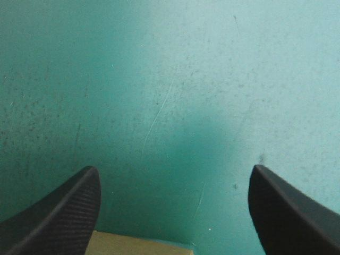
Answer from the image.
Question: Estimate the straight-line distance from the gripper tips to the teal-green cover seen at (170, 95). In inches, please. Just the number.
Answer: 6.3

